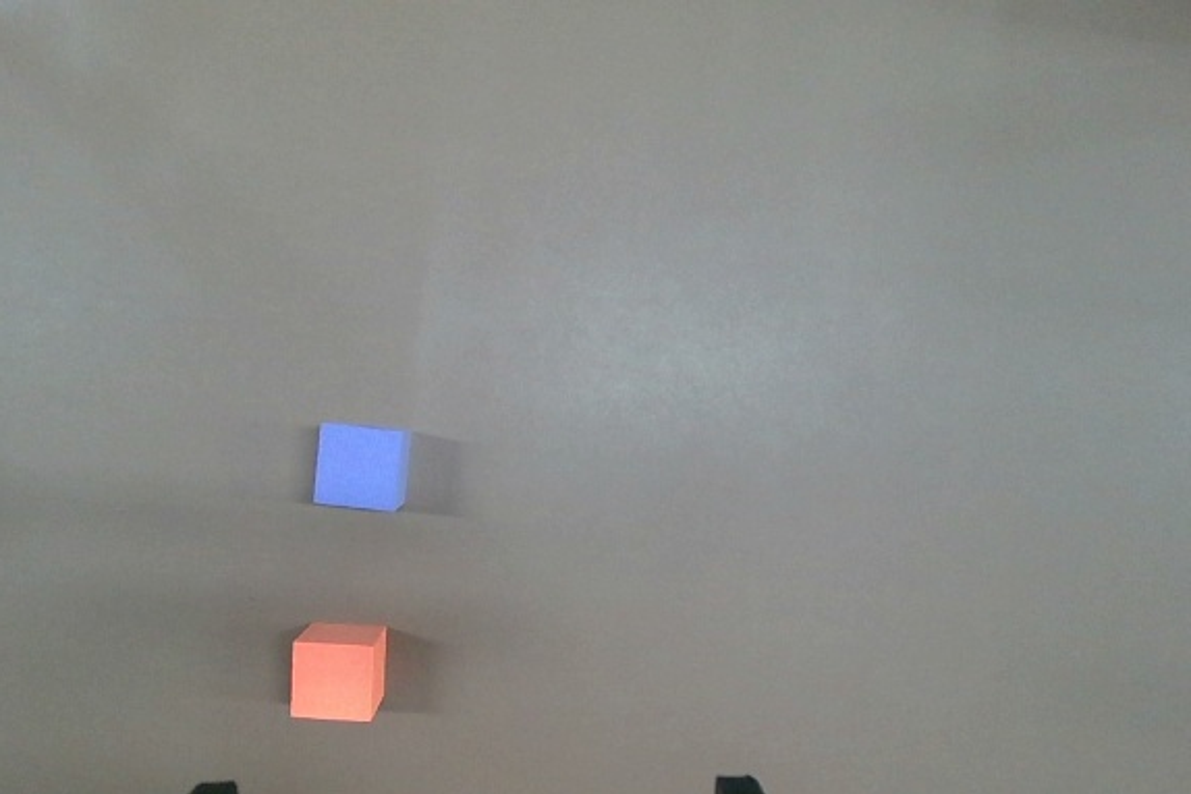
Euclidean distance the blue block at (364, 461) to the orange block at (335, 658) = 154mm
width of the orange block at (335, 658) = 68mm
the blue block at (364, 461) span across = 66mm
